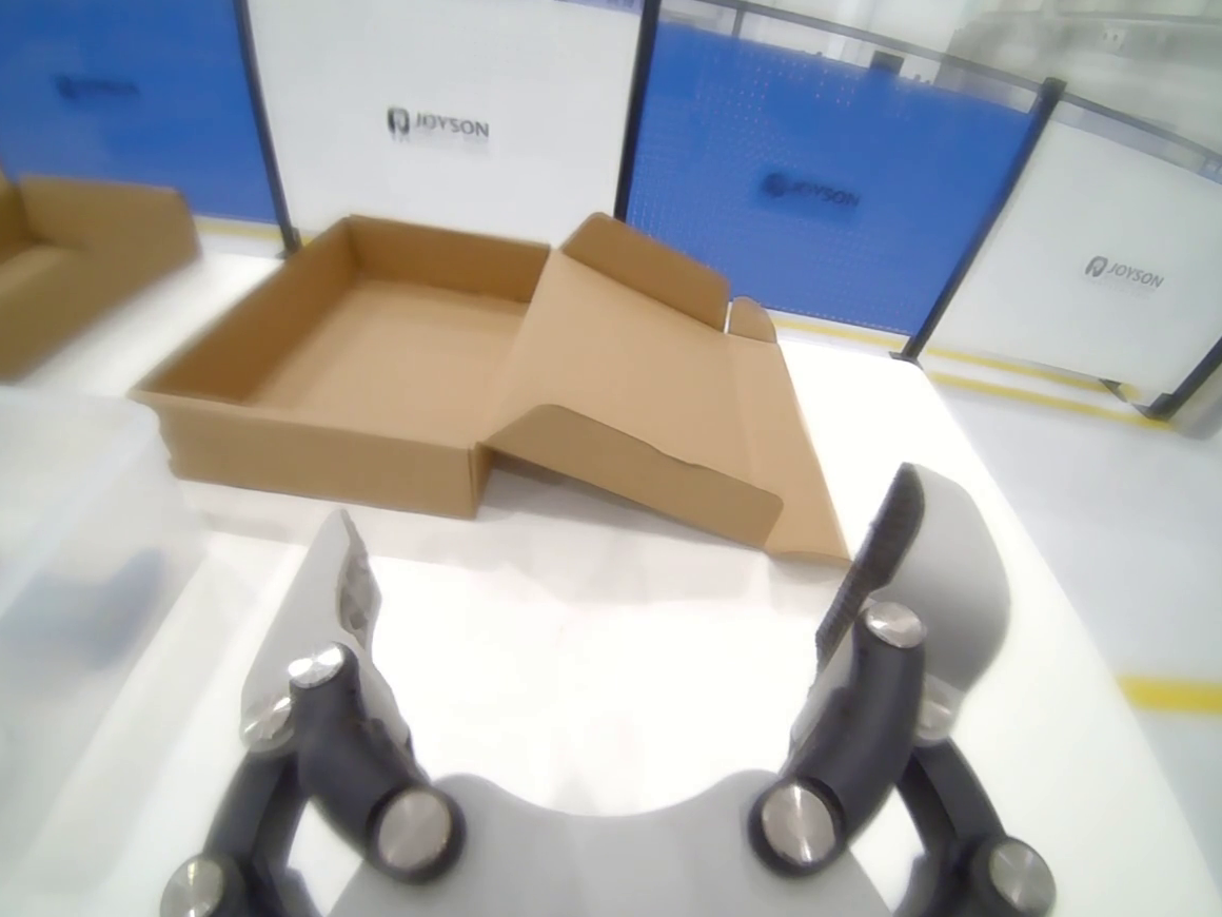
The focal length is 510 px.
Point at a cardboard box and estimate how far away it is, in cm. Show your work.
Location: (393, 356)
Edge pixels: (213, 328), (793, 397)
Span in the image = sqrt((793 - 213)^2 + (397 - 328)^2) = 584 px
Physical span: about 49.0 cm
Distance = focal length * physical span / span in the image = 510 * 49.0 / 584 = 42.8 cm
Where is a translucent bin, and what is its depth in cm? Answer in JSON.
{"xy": [79, 530], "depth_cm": 19.9}
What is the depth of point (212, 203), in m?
2.25
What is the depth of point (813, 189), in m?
2.02
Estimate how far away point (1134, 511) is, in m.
1.94
